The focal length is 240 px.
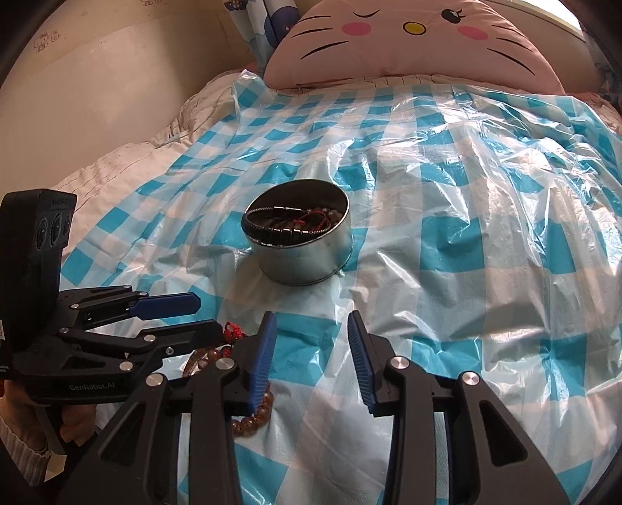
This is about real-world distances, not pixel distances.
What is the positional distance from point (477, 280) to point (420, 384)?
125 millimetres

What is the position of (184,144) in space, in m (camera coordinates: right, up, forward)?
(-0.364, 0.330, 0.552)

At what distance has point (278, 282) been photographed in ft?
0.708

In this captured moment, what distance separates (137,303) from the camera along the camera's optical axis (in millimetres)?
142

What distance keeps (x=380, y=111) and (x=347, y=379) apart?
545 mm

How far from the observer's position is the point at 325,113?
1.706ft

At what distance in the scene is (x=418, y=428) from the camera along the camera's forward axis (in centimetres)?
4.8

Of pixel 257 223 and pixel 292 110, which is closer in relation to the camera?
pixel 257 223

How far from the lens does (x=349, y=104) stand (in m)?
0.535

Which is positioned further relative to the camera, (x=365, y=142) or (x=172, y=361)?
(x=365, y=142)

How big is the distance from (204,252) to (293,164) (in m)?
0.182

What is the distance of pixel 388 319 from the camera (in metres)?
0.165

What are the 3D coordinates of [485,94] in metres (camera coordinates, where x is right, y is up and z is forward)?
(0.454, 0.437, 0.384)

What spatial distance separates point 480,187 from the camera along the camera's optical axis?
19.0 cm

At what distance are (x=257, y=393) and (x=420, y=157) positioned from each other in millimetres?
308

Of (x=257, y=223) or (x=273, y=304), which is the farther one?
(x=257, y=223)

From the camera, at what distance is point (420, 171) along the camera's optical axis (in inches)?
9.60

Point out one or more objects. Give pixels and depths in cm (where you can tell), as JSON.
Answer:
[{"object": "tin", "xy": [303, 253], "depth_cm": 18.3}, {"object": "amber beads", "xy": [261, 412]}, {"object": "pink cat-face pillow", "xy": [408, 43]}]
